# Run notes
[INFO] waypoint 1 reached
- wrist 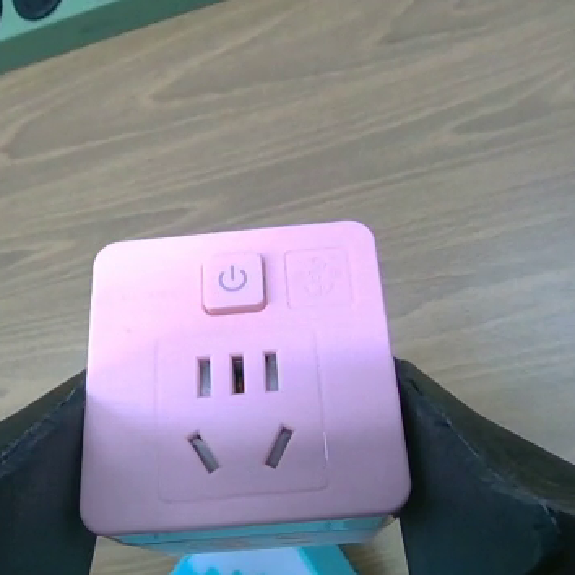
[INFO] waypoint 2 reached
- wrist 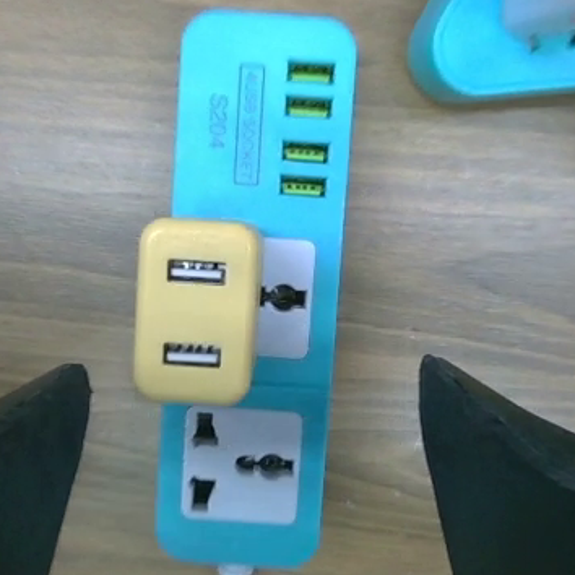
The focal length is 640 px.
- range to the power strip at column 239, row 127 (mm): 179
